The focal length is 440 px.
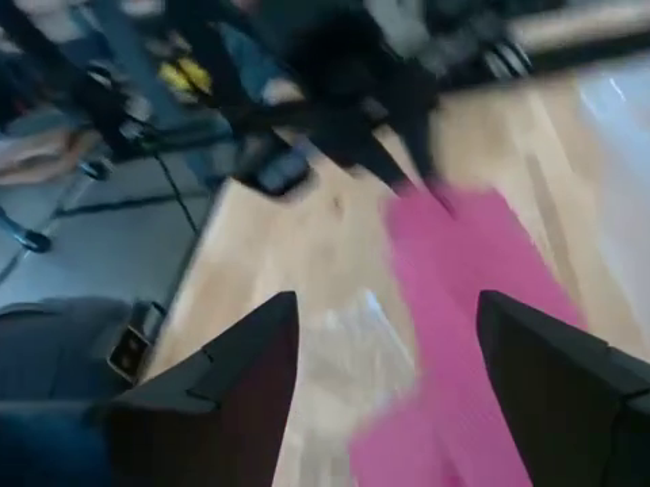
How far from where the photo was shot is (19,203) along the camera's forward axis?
8.877 feet

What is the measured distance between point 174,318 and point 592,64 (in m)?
0.629

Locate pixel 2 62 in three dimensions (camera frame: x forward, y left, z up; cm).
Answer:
(230.5, 164.6, 92.3)

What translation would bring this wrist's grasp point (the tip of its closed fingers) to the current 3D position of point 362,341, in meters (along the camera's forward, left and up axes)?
(0.287, -0.018, -0.071)

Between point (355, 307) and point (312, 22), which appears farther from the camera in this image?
point (355, 307)

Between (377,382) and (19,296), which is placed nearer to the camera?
(377,382)

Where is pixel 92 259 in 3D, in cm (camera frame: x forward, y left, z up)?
(209.0, 107.6, -7.2)

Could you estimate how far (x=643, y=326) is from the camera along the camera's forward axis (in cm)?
32.1

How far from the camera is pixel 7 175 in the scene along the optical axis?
1.955 m

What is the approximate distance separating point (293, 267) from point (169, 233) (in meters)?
1.686

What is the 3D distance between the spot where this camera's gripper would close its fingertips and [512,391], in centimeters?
3.3

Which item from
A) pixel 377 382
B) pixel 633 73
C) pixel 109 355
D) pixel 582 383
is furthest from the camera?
pixel 633 73

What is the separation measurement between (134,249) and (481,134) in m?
1.841

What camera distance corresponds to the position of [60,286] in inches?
79.48

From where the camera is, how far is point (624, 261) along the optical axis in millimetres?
363

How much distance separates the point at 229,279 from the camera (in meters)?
0.511

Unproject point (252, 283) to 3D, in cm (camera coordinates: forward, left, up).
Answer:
(49.3, 8.0, -4.4)

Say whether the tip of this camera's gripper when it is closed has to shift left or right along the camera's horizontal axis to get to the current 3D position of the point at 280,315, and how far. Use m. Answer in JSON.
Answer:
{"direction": "left", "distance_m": 0.025}

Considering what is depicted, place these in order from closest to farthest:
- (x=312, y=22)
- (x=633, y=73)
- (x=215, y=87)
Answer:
(x=312, y=22) → (x=633, y=73) → (x=215, y=87)

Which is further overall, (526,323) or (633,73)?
(633,73)

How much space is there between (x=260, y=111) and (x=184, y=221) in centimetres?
190.6

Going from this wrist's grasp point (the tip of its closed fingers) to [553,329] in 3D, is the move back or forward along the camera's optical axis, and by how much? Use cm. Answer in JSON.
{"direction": "back", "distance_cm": 2.9}

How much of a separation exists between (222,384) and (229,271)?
0.468m

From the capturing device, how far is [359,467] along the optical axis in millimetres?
318

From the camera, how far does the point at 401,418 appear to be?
12.93 inches

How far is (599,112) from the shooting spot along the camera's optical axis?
0.502 m

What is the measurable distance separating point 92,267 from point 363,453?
203.6 centimetres
